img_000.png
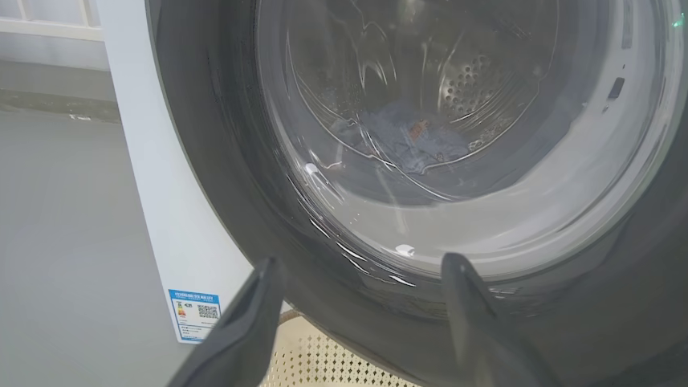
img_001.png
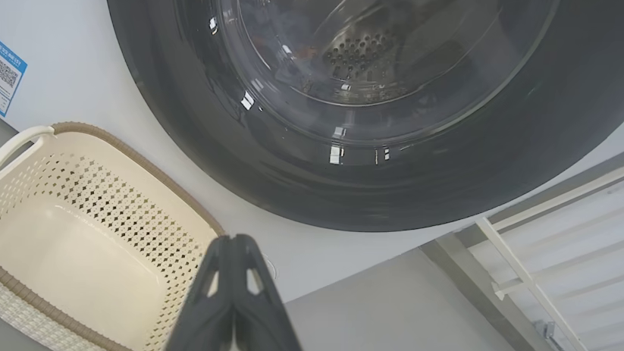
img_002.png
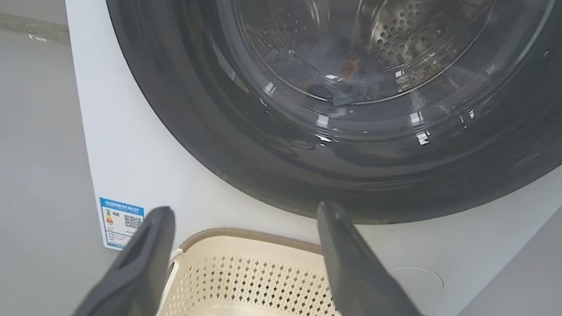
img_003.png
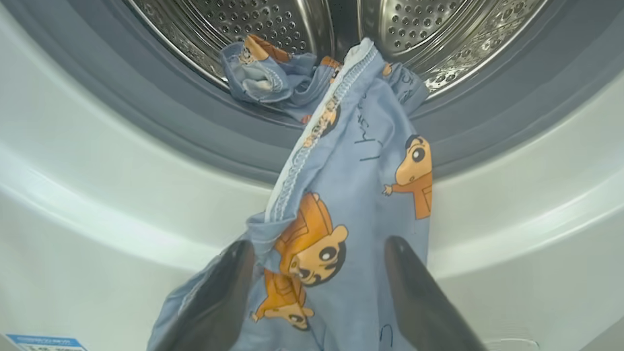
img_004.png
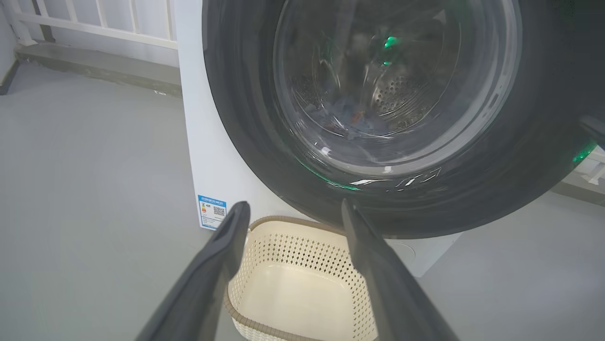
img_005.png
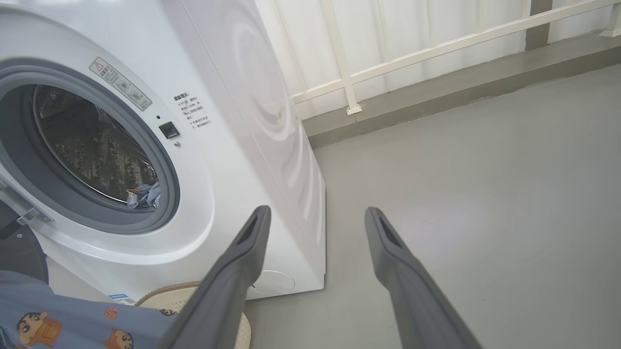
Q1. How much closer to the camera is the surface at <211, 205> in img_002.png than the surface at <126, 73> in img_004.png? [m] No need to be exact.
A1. 0.47 m

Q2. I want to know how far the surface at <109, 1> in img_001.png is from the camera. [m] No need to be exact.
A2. roughly 0.31 m

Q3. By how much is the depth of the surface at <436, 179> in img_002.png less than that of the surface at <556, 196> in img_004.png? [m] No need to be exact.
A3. 0.66 m

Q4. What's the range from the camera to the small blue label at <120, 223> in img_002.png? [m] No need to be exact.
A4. roughly 0.49 m

